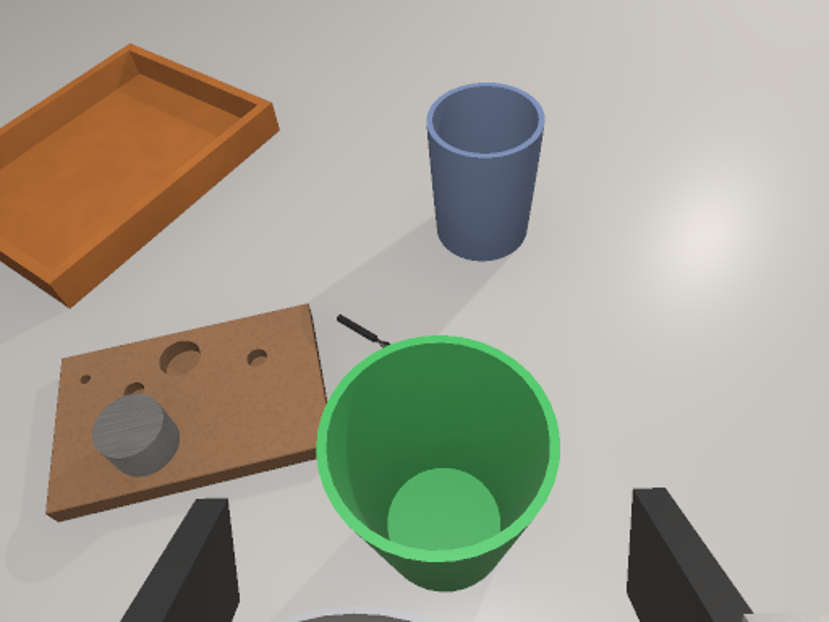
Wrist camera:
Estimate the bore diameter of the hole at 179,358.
2 cm
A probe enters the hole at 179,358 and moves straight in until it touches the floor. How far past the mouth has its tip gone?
1 cm
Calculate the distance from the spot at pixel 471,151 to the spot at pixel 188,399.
19 cm
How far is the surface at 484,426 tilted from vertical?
8 deg
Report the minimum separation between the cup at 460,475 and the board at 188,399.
3 cm
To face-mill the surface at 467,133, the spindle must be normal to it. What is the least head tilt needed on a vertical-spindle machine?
88 deg
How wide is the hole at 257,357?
1 cm
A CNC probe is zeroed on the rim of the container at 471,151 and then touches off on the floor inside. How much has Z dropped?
7 cm
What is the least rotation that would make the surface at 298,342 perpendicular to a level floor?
90 deg
